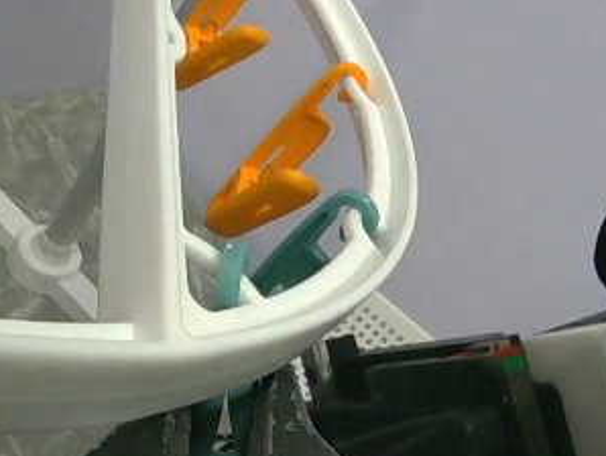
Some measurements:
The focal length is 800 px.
### What's the z-distance of pixel x=604, y=208 from the camera?
[A] 117.5 cm
[B] 280.6 cm
[C] 76.1 cm
[D] 181.6 cm
[C] 76.1 cm

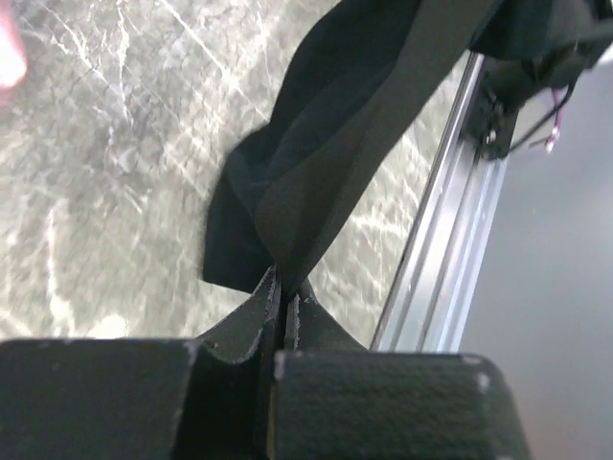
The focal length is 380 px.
### What's the z-distance of pixel x=540, y=301 from the camera?
[A] 72.7 cm
[B] 45.0 cm
[C] 189.6 cm
[D] 117.4 cm
[B] 45.0 cm

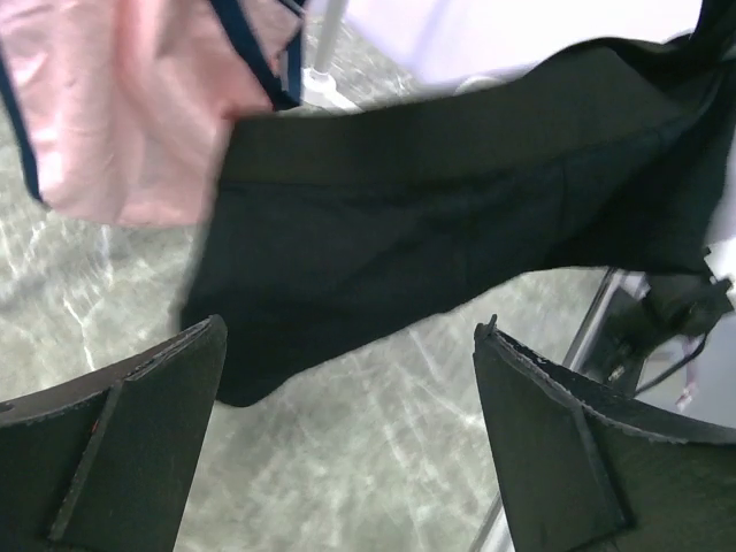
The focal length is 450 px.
### What's the z-distance of pixel x=644, y=261 from the camera?
[A] 45.9 cm
[B] 23.9 cm
[B] 23.9 cm

